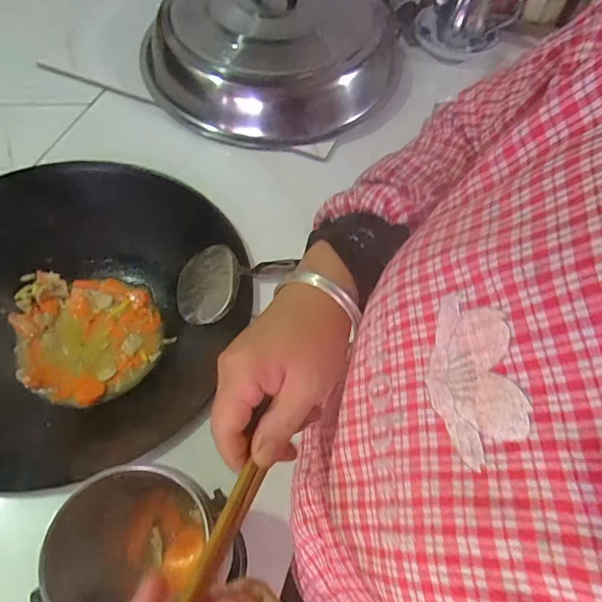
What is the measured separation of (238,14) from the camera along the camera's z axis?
0.866 meters

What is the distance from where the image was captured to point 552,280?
17.6cm

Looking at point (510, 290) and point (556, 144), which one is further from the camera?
point (556, 144)

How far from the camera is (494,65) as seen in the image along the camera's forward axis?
3.412ft

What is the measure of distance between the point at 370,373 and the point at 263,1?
874mm

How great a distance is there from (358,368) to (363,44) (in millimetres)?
777

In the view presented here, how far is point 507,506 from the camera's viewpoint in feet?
0.540

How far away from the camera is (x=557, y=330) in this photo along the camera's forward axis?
171 millimetres

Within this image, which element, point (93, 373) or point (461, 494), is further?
point (93, 373)

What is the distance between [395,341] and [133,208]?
634mm

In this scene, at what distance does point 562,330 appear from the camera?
169 millimetres

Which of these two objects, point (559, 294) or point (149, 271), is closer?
point (559, 294)

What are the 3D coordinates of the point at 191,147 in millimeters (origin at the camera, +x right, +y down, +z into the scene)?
(-197, -267, 810)

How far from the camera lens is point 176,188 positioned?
0.751 metres

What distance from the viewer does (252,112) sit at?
84.3 centimetres

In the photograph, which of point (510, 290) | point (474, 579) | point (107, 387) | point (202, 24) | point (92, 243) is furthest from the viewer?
point (202, 24)

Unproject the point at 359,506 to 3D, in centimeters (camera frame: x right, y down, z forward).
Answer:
(3.1, 11.1, 22.3)

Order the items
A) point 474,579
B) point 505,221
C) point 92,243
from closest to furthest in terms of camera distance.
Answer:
point 474,579 → point 505,221 → point 92,243

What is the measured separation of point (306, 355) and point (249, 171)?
23.47 inches

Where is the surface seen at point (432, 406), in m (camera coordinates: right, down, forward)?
(0.062, 0.051, 0.205)

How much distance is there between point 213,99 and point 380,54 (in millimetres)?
320

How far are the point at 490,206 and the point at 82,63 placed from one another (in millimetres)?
1336

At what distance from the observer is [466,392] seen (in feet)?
0.648
